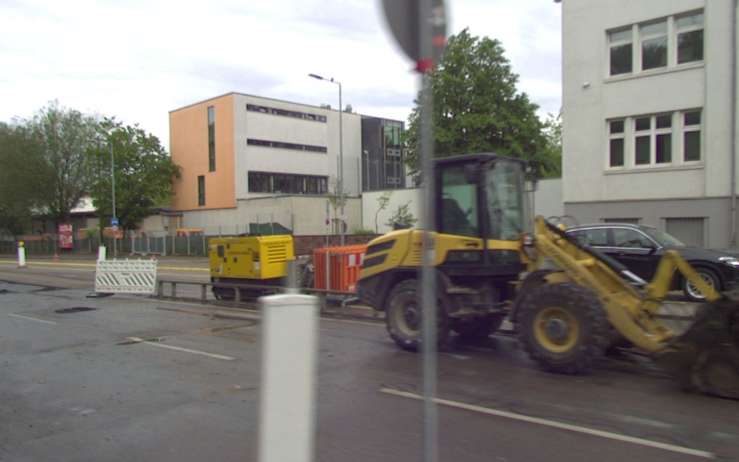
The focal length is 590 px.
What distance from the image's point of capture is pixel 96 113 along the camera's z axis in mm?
71437

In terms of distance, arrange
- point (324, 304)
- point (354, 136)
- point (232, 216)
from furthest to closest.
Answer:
point (354, 136) > point (232, 216) > point (324, 304)

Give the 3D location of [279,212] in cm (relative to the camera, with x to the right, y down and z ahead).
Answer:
(-744, -149, 4880)

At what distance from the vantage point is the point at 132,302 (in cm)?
1525

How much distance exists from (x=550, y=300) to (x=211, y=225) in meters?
52.7

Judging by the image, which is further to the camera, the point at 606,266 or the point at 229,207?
the point at 229,207

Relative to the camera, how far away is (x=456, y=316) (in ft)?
25.5

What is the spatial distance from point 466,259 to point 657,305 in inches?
90.5

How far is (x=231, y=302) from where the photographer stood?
14.3 m

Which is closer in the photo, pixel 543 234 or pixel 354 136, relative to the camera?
pixel 543 234

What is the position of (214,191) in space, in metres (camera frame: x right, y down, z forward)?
(-14.53, -3.56, 55.51)

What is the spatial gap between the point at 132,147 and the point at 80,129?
15.2 m

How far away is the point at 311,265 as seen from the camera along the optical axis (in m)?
13.8

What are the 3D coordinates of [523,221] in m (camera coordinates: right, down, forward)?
(2.07, -0.13, 7.92)

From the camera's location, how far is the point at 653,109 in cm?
2408

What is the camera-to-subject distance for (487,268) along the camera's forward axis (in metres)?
7.64

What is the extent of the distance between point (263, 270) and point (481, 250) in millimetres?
7428

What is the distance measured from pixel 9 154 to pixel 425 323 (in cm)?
7061

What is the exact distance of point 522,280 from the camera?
24.8ft

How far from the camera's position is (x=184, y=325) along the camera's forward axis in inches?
424

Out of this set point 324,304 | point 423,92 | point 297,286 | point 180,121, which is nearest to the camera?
point 423,92

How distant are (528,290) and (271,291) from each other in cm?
793

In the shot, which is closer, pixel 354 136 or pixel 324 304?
pixel 324 304
